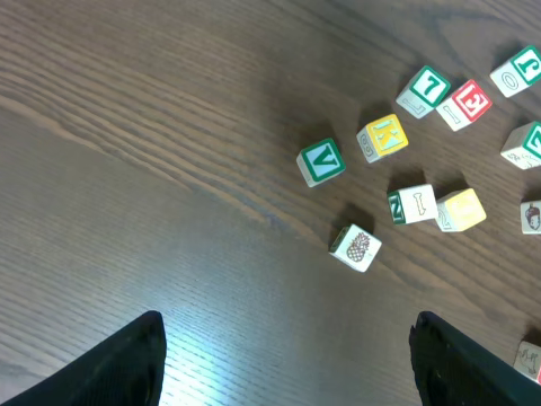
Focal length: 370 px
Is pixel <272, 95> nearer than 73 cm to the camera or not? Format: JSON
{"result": true}
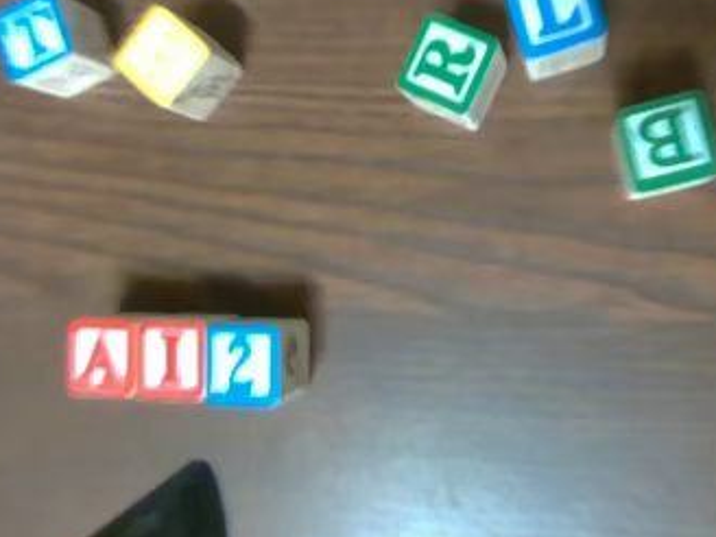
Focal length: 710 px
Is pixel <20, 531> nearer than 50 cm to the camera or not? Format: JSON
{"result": true}
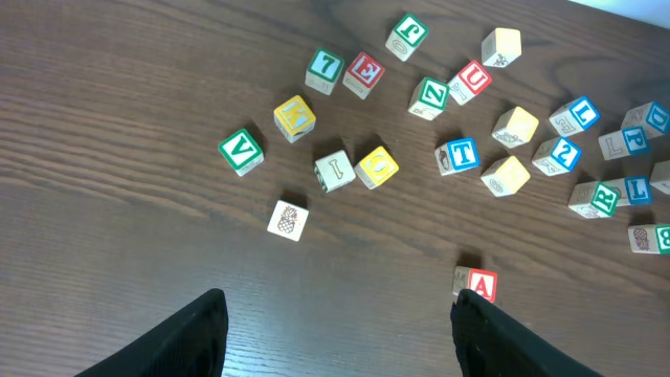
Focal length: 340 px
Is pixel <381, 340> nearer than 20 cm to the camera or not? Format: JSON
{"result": false}
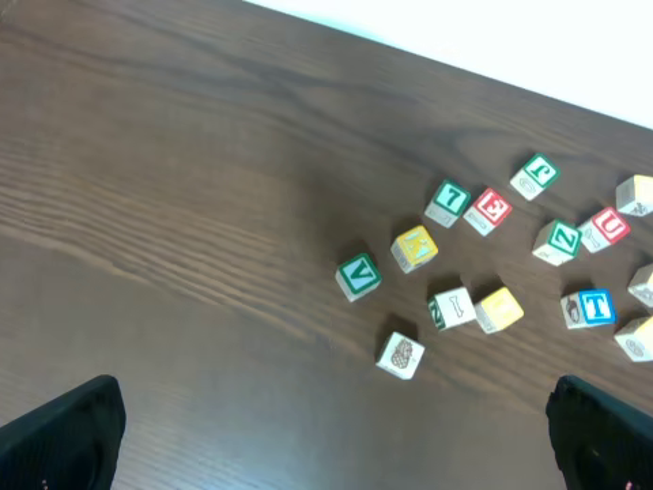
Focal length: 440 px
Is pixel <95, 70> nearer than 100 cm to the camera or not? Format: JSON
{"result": true}
